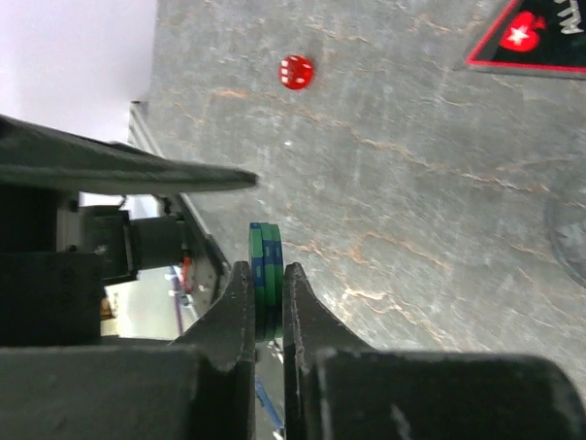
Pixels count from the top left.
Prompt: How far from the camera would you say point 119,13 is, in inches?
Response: 23.7 inches.

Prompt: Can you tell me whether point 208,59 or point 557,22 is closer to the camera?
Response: Point 557,22.

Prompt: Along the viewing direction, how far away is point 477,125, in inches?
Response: 7.7 inches.

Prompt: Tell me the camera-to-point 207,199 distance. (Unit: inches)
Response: 18.4 inches.

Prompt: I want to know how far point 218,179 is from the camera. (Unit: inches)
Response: 5.6 inches.

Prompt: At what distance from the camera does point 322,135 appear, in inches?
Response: 11.3 inches.

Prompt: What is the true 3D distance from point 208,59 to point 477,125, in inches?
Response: 12.5 inches.

